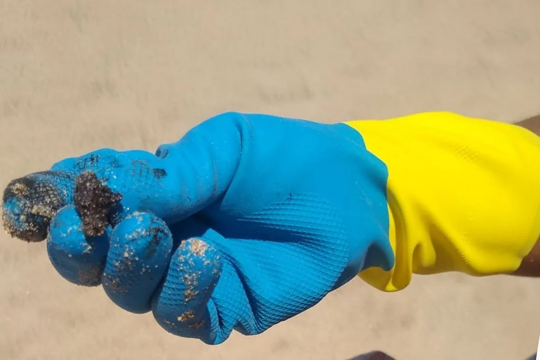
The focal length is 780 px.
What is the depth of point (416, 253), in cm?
49.6
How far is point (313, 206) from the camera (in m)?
0.438
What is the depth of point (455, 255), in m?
0.496
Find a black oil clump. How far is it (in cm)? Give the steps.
Location: (94, 203)
Edges: (88, 171), (100, 235)
Apparent size = √((100 - 88)² + (235 - 171)²) = 65 px
Physical size ≈ 3.1 cm
Distance = focal length · physical size / apparent size = 780 · 3.1 / 65 = 37.2 cm
